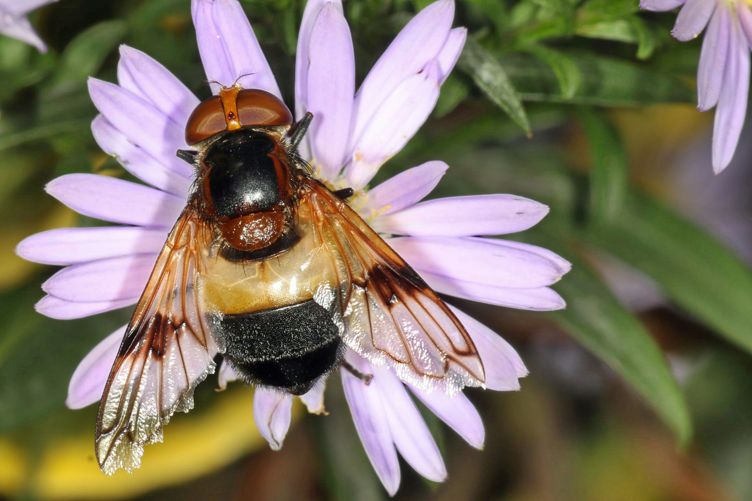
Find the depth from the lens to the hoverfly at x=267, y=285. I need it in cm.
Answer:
That's 5.2 cm.
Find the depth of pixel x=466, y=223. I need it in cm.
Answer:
That's 5.6 cm.
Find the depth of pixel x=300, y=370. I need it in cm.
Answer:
That's 5.3 cm.
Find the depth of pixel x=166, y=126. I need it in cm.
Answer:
That's 5.6 cm.
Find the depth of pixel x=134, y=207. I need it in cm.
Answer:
That's 5.7 cm.
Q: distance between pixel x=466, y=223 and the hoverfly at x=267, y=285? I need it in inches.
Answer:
Straight line: 0.5 in.
